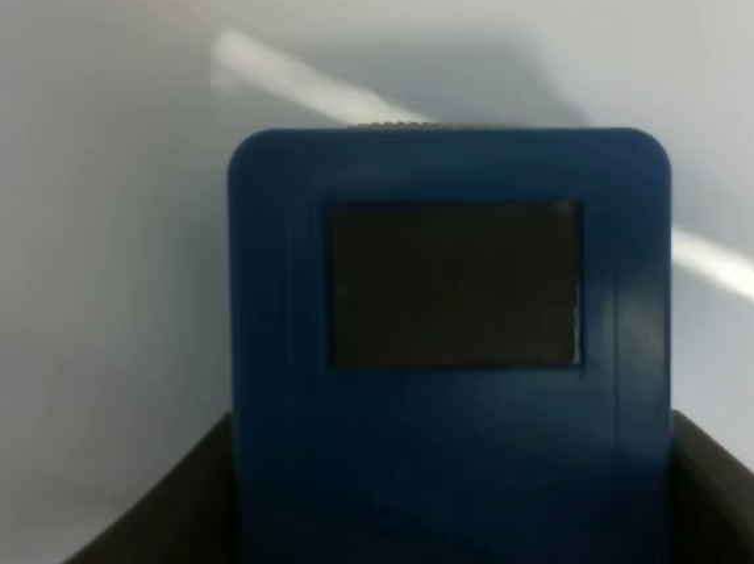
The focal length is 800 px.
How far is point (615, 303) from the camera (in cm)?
9.6
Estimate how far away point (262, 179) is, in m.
0.089
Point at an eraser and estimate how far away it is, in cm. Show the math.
Position in the image: (449, 370)
Opposite edges: (232, 366), (669, 366)
Apparent span = 669 - 232 = 437 px
Physical span ≈ 5.2 cm
Depth = focal length · physical span / apparent span = 800 · 5.2 / 437 = 9.5 cm
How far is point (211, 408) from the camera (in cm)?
14.8
